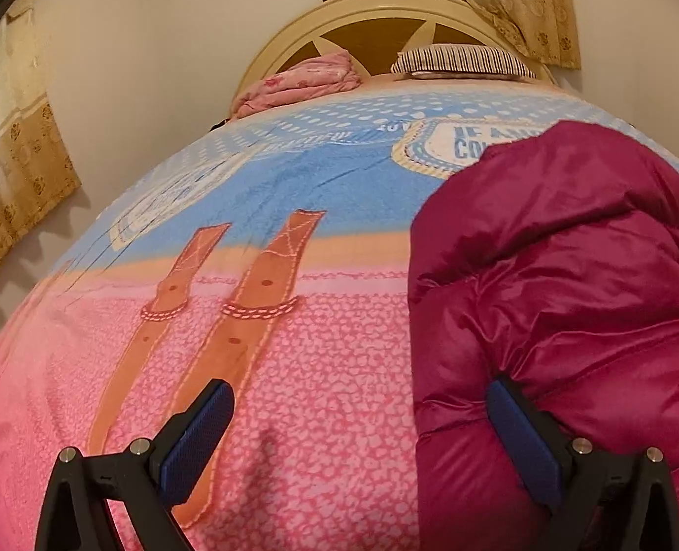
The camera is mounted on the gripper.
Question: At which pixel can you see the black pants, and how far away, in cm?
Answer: no black pants visible

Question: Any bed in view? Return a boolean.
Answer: true

